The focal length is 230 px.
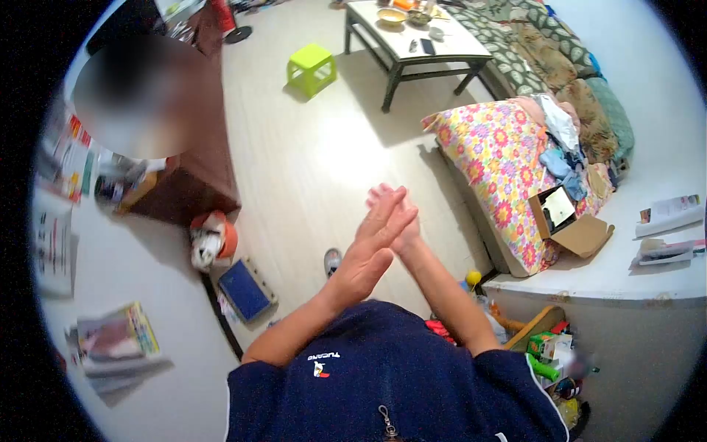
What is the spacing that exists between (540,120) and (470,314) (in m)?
1.83

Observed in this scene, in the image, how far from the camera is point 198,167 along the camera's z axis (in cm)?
108.8

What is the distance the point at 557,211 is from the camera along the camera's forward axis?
1105 mm

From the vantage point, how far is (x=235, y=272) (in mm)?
1211

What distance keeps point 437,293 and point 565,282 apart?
2.835 ft

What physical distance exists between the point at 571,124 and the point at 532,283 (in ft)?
5.37

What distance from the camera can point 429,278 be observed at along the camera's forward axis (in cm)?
37.1

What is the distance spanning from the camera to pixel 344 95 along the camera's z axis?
152.4 cm

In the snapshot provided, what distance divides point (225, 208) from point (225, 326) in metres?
0.81

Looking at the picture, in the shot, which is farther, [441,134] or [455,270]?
[455,270]

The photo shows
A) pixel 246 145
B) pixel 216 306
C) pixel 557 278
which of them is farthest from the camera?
pixel 246 145

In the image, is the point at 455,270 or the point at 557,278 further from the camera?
the point at 455,270

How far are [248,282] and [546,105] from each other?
2624 mm

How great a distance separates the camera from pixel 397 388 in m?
0.24

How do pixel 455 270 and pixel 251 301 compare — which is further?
pixel 455 270

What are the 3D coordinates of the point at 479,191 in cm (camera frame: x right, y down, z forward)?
(57.7, -19.6, 119.0)

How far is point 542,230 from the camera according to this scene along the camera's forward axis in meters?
1.07

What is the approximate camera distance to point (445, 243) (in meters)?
1.52

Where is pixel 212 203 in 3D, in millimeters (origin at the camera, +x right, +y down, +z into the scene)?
(-984, -131, 1065)

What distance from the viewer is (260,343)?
0.27 meters

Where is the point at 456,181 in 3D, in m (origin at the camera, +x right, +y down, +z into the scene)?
(0.551, -0.311, 1.526)

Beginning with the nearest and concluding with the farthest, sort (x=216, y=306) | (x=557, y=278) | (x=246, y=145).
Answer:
(x=557, y=278), (x=216, y=306), (x=246, y=145)

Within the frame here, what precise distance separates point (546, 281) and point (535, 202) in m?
0.47
